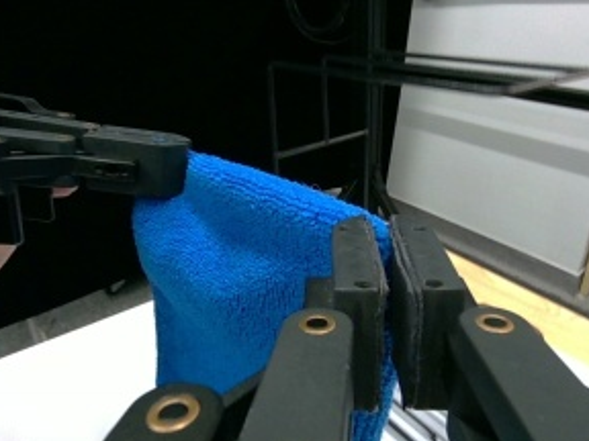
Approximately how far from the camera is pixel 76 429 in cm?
36.9

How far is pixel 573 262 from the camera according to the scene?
1.343 m

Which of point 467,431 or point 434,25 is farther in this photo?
point 434,25

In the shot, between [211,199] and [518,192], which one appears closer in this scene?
[211,199]

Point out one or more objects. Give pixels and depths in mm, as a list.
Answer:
- cloth [244,276]: 162 mm

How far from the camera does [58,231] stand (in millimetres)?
1309

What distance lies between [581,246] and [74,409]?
4.662ft

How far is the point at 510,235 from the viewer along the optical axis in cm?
150.0

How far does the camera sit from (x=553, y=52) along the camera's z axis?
1190 millimetres

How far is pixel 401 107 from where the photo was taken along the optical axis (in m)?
1.722

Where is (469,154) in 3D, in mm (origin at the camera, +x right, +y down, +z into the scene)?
(625, -238, 1534)

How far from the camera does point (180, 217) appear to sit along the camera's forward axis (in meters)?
0.190

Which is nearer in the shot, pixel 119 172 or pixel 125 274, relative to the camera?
pixel 119 172

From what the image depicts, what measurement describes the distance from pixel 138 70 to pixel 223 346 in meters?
1.214

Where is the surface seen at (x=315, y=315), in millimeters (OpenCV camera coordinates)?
(4, 16, 72)

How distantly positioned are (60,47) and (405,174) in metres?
1.251

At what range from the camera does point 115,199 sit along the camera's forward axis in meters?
1.362

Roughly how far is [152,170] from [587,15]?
1.338 metres
